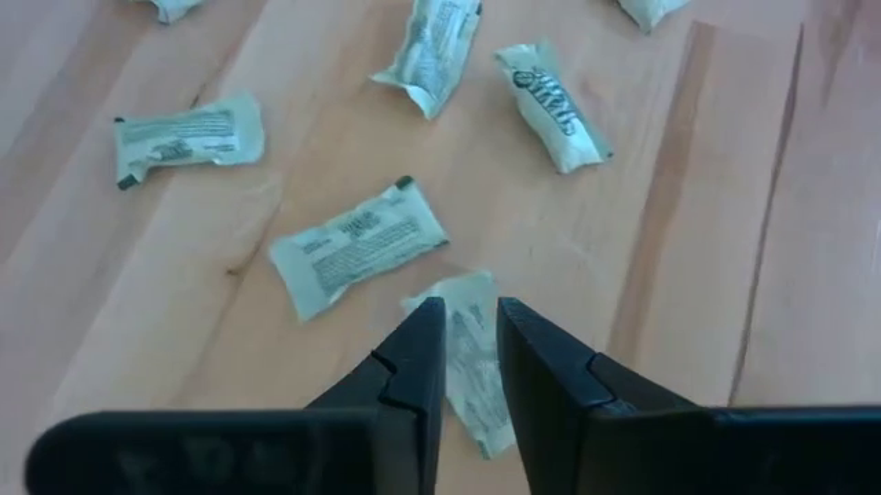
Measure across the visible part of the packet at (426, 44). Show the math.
True span ≈ 2.7 cm
Opposite edges: (406, 33), (464, 66)
Span in pixels = √((464 − 406)² + (66 − 33)²) = 67 px
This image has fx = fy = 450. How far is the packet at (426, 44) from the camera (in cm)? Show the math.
Distance = focal length × true span ÷ span in pixels = 450 × 2.7 ÷ 67 = 18.1 cm
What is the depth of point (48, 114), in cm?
18.2
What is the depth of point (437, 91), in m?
0.178
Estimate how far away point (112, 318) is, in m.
0.160
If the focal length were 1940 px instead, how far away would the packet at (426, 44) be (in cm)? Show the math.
Distance = focal length × true span ÷ span in pixels = 1940 × 2.7 ÷ 67 = 78.2 cm
